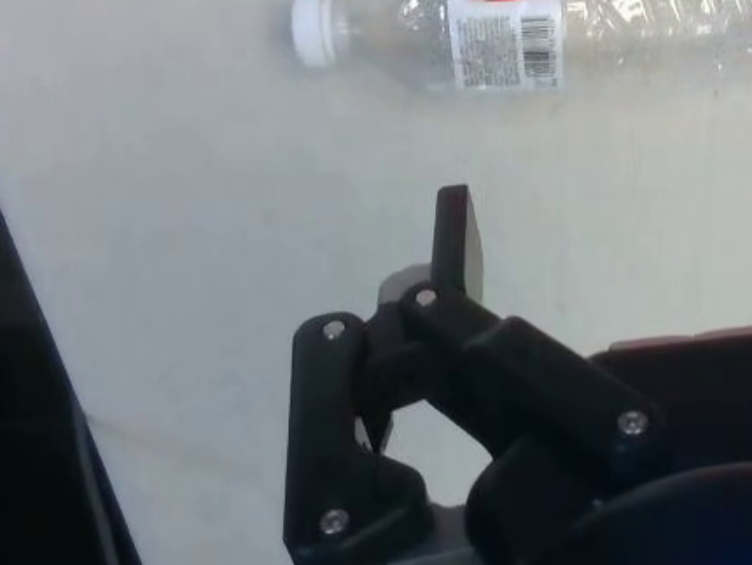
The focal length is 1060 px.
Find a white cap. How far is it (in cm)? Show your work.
Position in the image: (317, 30)
Opposite edges: (291, 30), (348, 30)
Span in the image = 348 - 291 = 57 px
Physical span ≈ 2.6 cm
Depth = focal length · physical span / span in the image = 1060 · 2.6 / 57 = 48.4 cm
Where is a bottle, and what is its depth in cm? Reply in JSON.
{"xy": [544, 14], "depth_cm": 45.3}
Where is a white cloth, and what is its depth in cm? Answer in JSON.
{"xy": [177, 228], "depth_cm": 59.1}
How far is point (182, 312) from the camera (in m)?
0.628
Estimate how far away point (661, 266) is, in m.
0.612
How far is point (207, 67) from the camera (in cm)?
53.3
